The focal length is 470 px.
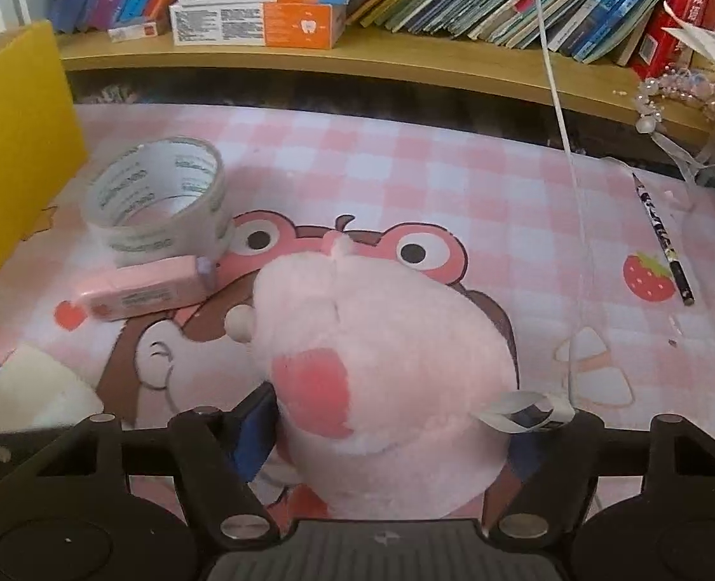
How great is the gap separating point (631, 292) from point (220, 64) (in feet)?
1.165

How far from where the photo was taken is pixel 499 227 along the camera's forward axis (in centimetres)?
27.4

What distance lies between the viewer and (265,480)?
0.179 metres

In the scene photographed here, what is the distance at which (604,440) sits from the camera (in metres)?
0.078

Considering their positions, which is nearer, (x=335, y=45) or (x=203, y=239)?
(x=203, y=239)

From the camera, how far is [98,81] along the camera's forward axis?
42.6 cm

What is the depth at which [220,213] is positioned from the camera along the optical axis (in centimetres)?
23.9

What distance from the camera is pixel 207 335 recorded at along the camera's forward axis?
22.3 cm

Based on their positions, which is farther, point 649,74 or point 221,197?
point 649,74

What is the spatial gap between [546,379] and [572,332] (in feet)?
0.113

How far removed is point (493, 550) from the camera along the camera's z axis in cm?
5.2

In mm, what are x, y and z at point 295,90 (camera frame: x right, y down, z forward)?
(-67, -209, 464)

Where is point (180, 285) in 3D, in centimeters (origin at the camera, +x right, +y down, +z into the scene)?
(-8.6, -0.2, 22.0)

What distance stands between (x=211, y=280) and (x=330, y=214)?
0.085 meters

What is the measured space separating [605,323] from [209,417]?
21.1 centimetres

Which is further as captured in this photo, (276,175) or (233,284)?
(276,175)

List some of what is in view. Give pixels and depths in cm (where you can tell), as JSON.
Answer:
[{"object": "pink plush toy", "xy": [374, 349], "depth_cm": 9.6}, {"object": "roll", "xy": [161, 203], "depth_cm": 28.5}, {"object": "wooden shelf", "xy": [400, 63], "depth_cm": 33.3}, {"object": "hanging white cable", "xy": [558, 107]}, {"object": "case", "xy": [142, 292], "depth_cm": 21.6}, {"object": "pencil", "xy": [663, 234], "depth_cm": 26.9}]

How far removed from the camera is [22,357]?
0.162 meters
